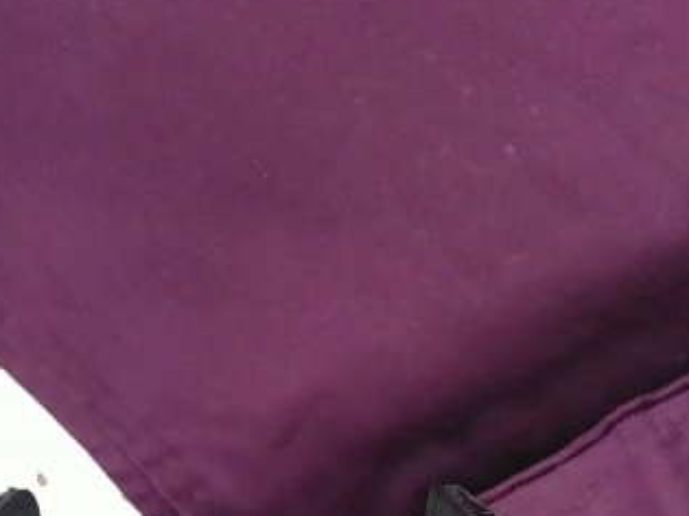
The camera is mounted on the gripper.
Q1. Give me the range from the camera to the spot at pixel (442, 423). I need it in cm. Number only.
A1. 23.3

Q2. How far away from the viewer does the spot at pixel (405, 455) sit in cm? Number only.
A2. 23.5

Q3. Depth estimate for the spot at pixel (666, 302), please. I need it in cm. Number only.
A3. 22.5

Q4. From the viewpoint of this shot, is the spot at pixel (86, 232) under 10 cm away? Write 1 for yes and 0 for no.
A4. 0

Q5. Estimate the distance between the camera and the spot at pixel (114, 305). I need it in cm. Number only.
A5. 21.1

